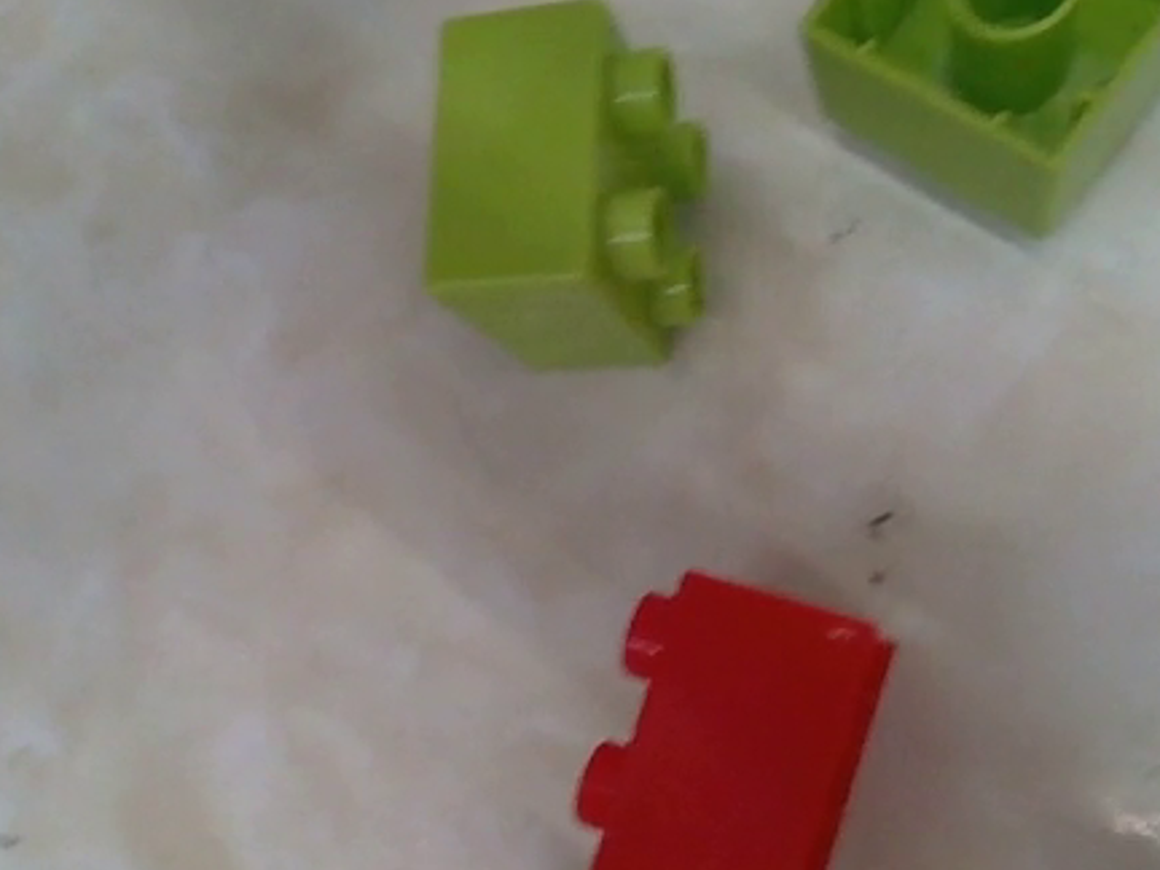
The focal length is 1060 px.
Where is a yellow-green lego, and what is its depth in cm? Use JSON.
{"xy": [565, 162], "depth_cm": 10.9}
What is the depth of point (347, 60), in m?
0.157
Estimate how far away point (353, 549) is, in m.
0.148
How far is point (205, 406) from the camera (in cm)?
15.8
